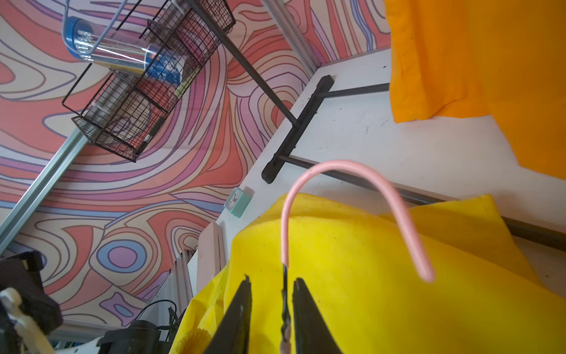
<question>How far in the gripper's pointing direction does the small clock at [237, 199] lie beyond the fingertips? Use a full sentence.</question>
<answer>The fingertips would draw even with the small clock at [237, 199] after a forward move of 0.37 meters.</answer>
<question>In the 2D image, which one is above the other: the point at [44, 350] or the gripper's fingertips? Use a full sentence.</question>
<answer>In the 2D image, the gripper's fingertips are above the point at [44, 350].</answer>
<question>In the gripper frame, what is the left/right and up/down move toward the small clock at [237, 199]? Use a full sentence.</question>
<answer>In gripper coordinates, pointing the fingers straight at the small clock at [237, 199] calls for a shift of 0.10 meters left and 0.19 meters down.</answer>
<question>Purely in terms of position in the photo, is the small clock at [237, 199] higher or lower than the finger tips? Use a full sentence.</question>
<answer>In the photo, the small clock at [237, 199] appears higher than the finger tips.</answer>
